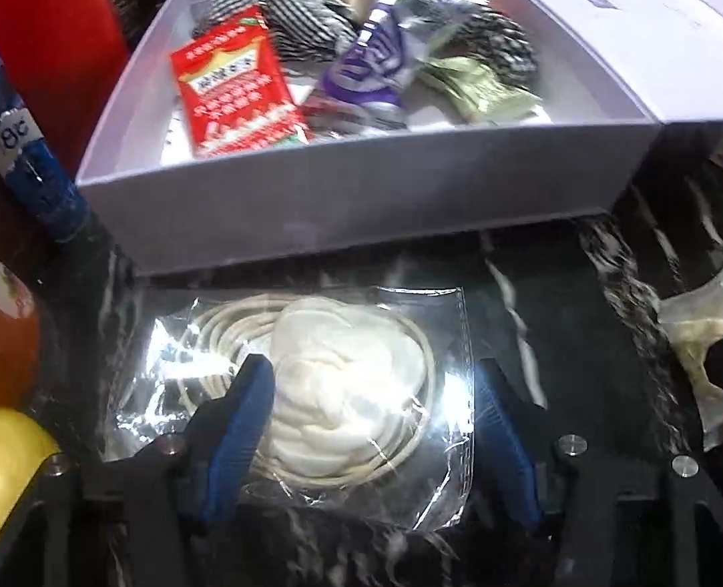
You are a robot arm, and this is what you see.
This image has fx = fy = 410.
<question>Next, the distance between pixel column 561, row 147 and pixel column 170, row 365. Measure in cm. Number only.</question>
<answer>16.7</answer>
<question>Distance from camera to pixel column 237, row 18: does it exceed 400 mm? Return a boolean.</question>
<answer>false</answer>
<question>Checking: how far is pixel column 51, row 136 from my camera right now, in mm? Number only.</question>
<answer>148</answer>
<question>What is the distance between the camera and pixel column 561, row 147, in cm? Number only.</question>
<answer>13.0</answer>
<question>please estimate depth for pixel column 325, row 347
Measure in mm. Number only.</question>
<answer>129</answer>
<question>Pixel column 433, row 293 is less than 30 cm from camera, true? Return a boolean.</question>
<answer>true</answer>
